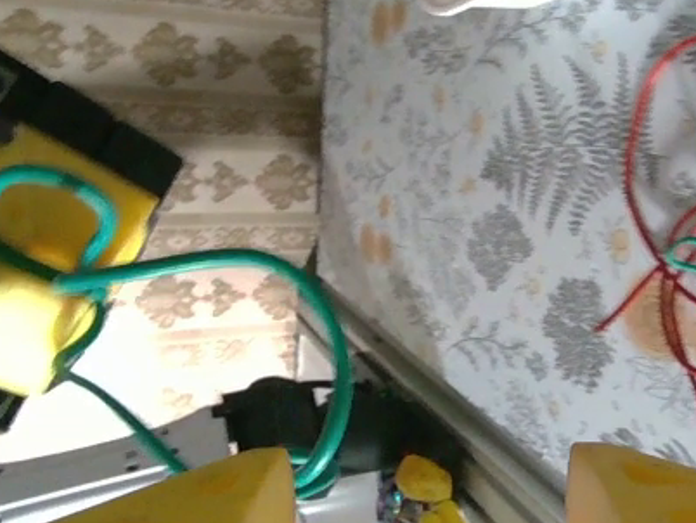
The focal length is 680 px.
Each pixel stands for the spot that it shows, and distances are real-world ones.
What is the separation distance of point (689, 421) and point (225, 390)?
2.140 feet

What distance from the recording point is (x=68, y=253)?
141 millimetres

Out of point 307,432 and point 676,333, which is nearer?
point 676,333

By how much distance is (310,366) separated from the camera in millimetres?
832

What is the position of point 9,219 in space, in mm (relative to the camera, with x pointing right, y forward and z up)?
(-67, 142, 9)

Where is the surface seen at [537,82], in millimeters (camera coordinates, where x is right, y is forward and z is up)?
(111, 383, 105)

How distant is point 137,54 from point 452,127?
0.415 metres

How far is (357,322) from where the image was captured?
2.241ft

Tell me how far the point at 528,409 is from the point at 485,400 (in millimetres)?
50

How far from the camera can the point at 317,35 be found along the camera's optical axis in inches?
31.53

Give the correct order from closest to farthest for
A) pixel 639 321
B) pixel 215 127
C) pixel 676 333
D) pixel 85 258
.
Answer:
pixel 85 258 → pixel 676 333 → pixel 639 321 → pixel 215 127

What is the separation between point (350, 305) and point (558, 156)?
0.362 m

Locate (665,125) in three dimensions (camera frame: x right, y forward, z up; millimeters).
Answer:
(147, 295, 63)

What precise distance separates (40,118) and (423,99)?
35.8cm

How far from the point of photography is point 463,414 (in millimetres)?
492

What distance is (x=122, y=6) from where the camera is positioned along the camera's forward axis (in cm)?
72.2

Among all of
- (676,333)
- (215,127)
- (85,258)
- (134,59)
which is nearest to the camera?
(85,258)

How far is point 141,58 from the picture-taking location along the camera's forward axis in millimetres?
741

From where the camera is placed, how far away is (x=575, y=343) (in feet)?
1.204

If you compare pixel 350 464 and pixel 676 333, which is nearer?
pixel 676 333

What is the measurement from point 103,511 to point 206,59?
0.744m

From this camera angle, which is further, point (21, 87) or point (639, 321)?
point (639, 321)

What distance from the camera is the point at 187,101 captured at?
0.769 metres
